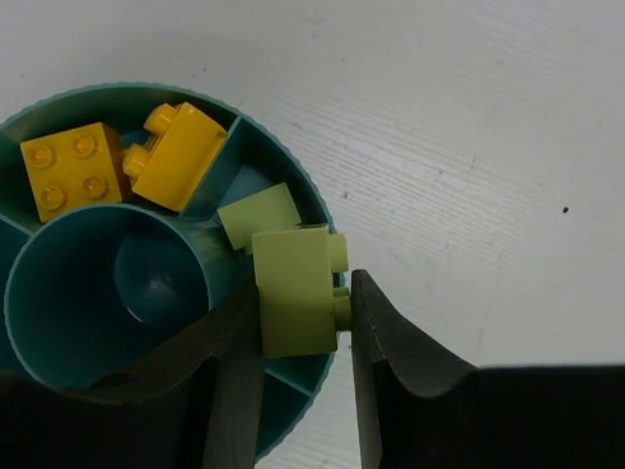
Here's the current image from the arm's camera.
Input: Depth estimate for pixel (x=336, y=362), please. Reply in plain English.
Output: I'd estimate 0.282 metres.
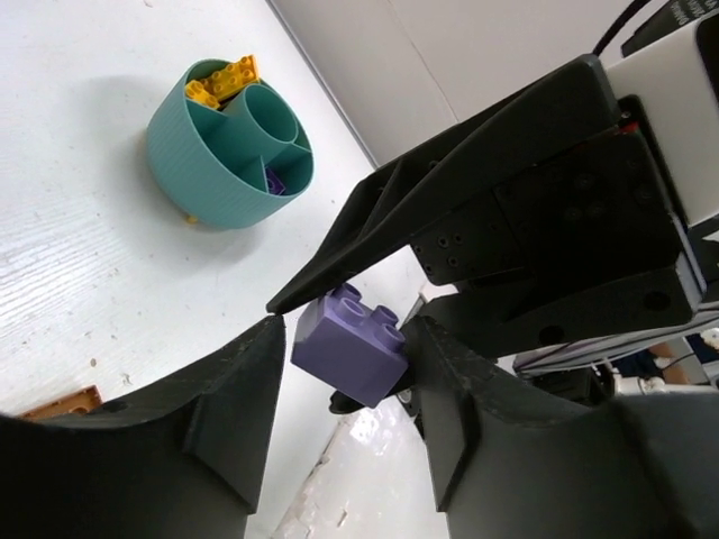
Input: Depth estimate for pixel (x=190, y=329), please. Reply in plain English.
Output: I'd estimate 0.392 metres.
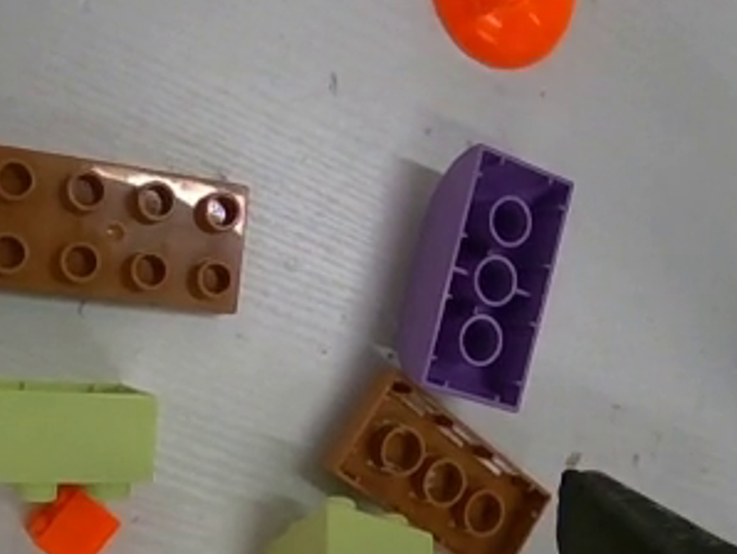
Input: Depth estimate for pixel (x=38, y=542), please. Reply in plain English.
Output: I'd estimate 0.206 metres.
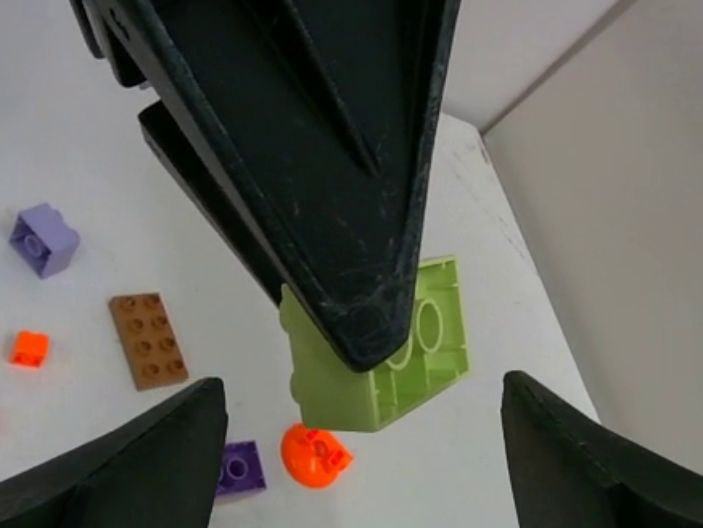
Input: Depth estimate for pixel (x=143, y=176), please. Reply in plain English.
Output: I'd estimate 0.494 metres.
